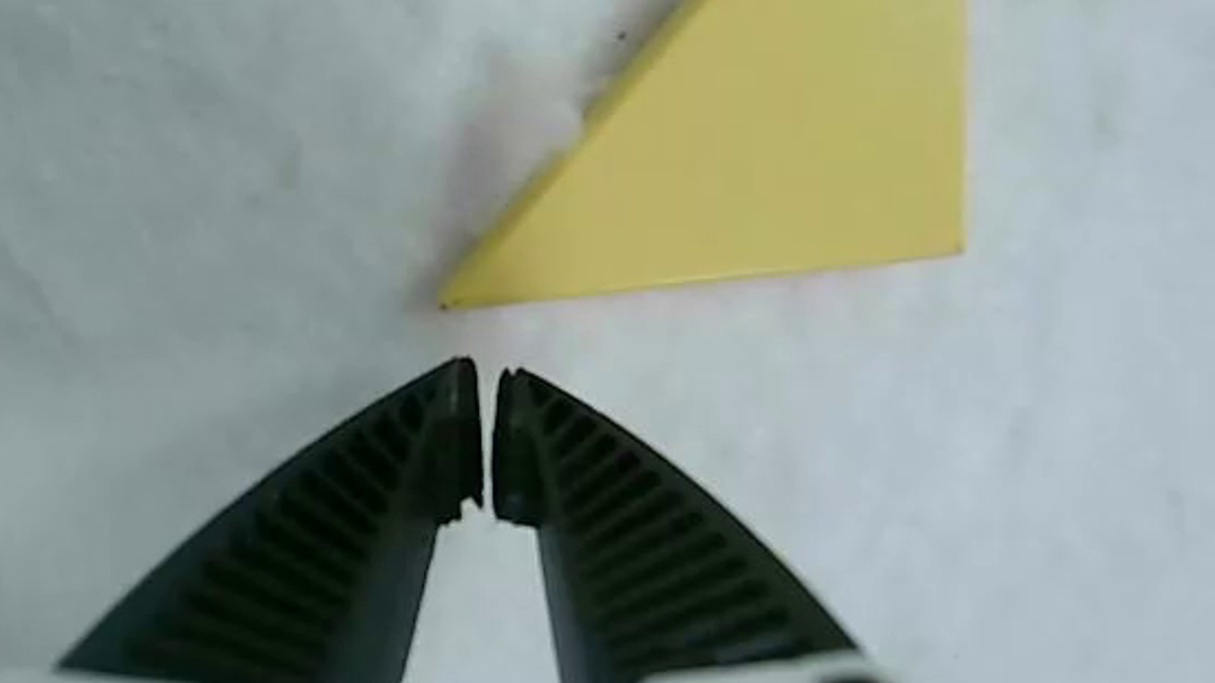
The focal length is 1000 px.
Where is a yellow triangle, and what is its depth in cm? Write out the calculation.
Pixel: (796, 135)
Edges: (685, 5), (964, 239)
Size in pixels = sqrt((964 - 685)^2 + (239 - 5)^2) = 364 px
Physical size ≈ 5.2 cm
Depth = focal length * physical size / size in pixels = 1000 * 5.2 / 364 = 14.3 cm
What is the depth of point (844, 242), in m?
0.138
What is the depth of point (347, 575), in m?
0.095
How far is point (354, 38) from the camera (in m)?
0.131
